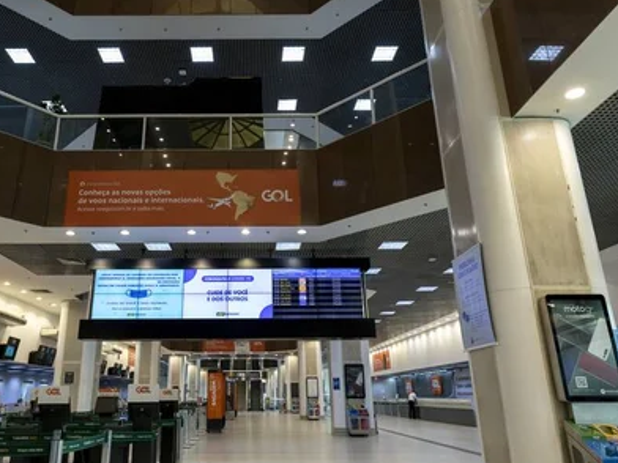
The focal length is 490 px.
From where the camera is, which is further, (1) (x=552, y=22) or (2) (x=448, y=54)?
(2) (x=448, y=54)

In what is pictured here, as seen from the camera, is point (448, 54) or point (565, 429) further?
point (448, 54)

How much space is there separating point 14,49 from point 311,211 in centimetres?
768

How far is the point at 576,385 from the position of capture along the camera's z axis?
4.82 m

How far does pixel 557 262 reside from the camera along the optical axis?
528cm

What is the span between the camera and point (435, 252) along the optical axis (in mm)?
10940

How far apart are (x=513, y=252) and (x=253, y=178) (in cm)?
470

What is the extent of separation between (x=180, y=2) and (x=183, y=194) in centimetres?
421

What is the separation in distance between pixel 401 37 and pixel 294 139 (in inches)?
144

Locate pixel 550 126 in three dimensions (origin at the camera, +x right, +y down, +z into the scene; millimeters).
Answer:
(2585, -1135, 5682)

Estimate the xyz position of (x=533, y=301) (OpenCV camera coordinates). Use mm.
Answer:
(2168, 687, 5104)

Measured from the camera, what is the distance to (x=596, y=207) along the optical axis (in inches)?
345

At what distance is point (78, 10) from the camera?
30.7 ft

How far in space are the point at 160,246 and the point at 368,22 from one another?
622cm

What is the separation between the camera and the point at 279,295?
866 centimetres

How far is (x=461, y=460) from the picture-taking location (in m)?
9.43

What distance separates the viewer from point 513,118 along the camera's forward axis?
5.66 meters

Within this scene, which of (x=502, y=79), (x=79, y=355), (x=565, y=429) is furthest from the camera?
(x=79, y=355)

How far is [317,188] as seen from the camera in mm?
8733

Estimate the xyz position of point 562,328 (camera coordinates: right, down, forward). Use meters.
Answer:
(2.35, 0.91, 4.93)

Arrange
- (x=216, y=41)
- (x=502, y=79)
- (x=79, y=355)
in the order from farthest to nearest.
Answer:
(x=79, y=355) > (x=216, y=41) > (x=502, y=79)

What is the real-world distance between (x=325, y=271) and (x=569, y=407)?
465cm
